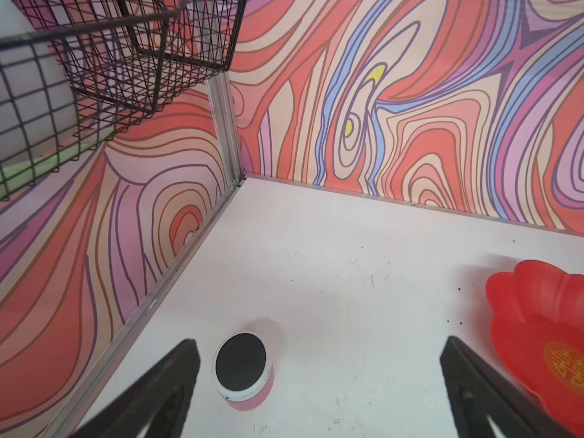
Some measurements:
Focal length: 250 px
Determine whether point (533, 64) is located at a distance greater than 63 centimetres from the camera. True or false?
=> False
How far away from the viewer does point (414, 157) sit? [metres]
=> Estimated at 0.505 metres.
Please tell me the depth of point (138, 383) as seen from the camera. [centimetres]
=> Its depth is about 7.5 centimetres.
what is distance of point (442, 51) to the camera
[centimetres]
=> 39.0 centimetres, roughly.
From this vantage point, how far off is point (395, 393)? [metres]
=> Approximately 0.288 metres.
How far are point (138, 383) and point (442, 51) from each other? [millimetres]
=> 535 millimetres
